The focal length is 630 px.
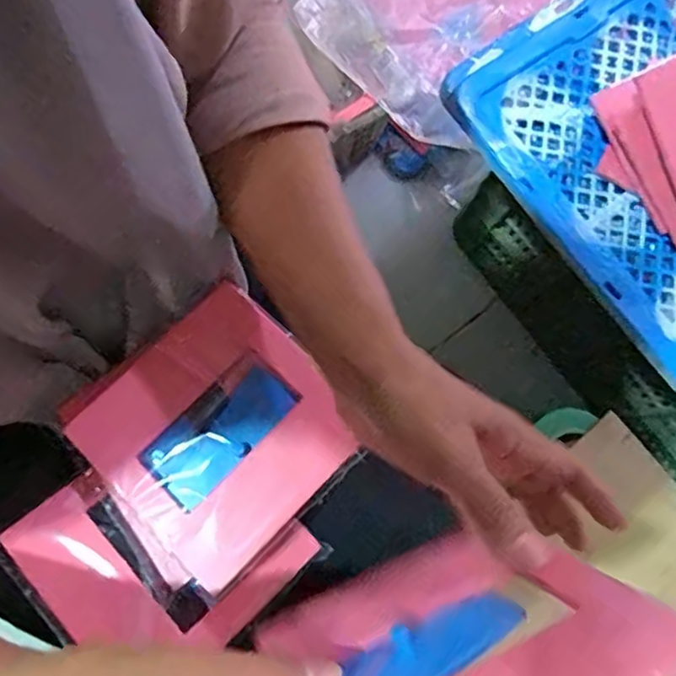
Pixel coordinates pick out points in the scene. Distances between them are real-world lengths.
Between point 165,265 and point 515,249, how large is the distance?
52.9 cm

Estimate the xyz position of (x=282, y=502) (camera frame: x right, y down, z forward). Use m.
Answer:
(-0.033, 0.100, 0.381)

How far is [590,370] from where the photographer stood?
81.5cm

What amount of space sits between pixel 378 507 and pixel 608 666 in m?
0.20

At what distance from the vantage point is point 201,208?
304 millimetres

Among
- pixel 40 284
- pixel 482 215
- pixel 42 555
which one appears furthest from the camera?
pixel 482 215

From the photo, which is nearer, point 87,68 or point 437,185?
point 87,68

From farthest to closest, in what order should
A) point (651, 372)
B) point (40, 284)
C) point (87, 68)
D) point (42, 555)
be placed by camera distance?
point (651, 372), point (42, 555), point (40, 284), point (87, 68)

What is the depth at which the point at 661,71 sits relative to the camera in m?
0.57

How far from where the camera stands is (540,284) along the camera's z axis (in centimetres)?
79.9

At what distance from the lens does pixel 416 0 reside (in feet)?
2.68

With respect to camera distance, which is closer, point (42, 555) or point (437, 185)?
point (42, 555)

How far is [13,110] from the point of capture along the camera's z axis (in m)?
0.21

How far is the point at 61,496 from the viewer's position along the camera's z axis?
15.48 inches

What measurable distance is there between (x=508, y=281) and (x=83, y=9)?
0.74 metres

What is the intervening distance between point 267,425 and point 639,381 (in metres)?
0.54

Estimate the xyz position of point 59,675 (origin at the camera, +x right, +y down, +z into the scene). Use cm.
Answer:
(-9.8, 11.9, 22.2)

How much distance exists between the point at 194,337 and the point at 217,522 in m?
0.12

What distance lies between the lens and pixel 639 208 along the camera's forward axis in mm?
579

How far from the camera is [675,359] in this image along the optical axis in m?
0.55

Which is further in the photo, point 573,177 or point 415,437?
point 573,177

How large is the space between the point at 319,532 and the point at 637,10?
23.52 inches

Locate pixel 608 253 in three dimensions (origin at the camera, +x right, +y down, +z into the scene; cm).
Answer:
(24.7, -7.7, 57.4)
